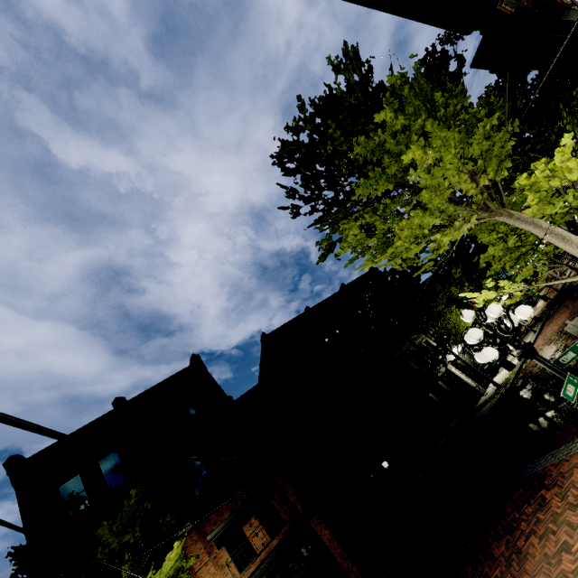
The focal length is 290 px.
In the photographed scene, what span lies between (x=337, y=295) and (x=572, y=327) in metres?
21.6

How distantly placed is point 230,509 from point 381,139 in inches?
691

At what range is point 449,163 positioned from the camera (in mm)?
5996

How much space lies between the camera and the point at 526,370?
17.0 m

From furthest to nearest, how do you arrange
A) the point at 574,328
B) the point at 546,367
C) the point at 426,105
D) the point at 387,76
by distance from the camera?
the point at 574,328
the point at 387,76
the point at 426,105
the point at 546,367

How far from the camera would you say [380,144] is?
618cm

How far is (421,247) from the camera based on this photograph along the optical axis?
771cm

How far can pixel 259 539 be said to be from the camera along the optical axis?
13.0 meters

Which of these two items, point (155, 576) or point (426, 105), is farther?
point (155, 576)

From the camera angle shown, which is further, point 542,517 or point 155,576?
point 155,576

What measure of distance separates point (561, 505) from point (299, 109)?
10.8m

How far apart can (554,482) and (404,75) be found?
33.2 ft

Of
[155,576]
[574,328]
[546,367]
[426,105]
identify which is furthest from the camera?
[155,576]

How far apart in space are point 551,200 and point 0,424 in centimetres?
11204

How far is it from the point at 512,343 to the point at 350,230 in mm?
3762

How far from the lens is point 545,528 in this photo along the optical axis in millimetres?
6418

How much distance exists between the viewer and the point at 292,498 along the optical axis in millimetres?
15219

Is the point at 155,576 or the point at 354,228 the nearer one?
the point at 354,228

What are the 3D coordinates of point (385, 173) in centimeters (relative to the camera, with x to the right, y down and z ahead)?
(212, -254, 638)

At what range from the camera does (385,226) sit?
653cm

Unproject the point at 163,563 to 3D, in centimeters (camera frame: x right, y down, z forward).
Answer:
(-440, 963, 1016)

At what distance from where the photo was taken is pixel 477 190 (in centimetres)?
567

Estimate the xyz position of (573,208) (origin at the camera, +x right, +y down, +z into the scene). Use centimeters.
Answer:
(450, -128, 458)
